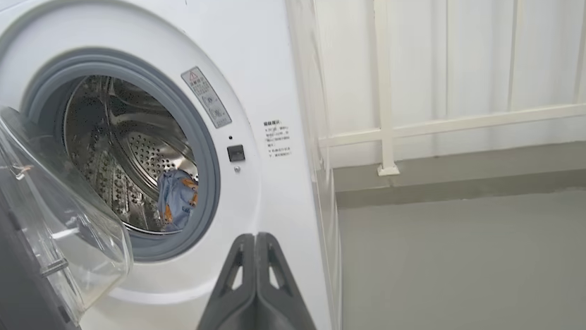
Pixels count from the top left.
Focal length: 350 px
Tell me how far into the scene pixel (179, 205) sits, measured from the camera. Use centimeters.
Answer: Estimated at 60.1 centimeters.
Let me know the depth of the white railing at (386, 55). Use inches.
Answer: Close to 44.1 inches.
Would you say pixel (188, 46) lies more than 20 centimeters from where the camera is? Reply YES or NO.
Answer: YES
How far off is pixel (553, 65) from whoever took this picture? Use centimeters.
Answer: Depth: 115.9 centimeters.
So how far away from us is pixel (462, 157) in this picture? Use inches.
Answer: About 52.1 inches from the camera.
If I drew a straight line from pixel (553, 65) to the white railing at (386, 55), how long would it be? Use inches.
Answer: They're about 20.0 inches apart.
